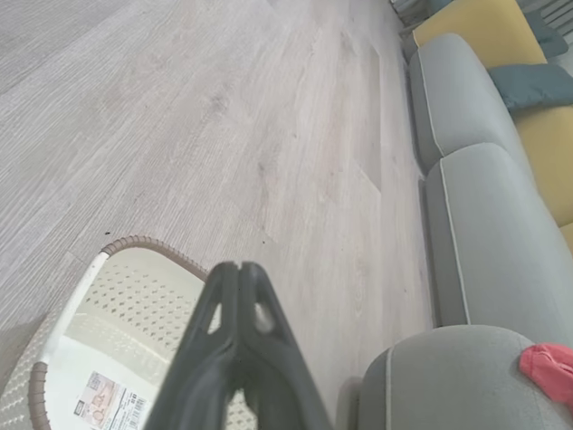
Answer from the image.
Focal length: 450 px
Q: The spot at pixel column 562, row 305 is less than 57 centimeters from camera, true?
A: no
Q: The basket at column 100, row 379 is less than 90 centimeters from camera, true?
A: yes
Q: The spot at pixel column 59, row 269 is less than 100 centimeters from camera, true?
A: yes
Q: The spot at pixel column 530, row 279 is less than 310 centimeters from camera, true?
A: yes
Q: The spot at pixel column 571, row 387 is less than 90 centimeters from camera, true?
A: yes
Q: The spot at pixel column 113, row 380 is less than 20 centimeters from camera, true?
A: no
